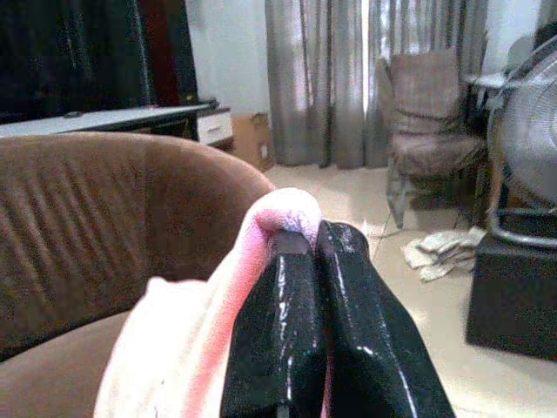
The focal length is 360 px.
> The surface at (308, 253) vs the surface at (26, 341): is the first one nearer the camera?
1. No 2. Yes
2. Yes
> Can you estimate how far the surface at (443, 262) is from the surface at (308, 253)?
1. 148.0 cm 2. 78.7 cm
1. 148.0 cm
> please estimate depth for the surface at (167, 184)
1. 69.8 cm 2. 109.4 cm
1. 69.8 cm
> Which one is more distant from the lens: the surface at (347, 300) or the surface at (443, 262)?
1. the surface at (443, 262) 2. the surface at (347, 300)
1. the surface at (443, 262)
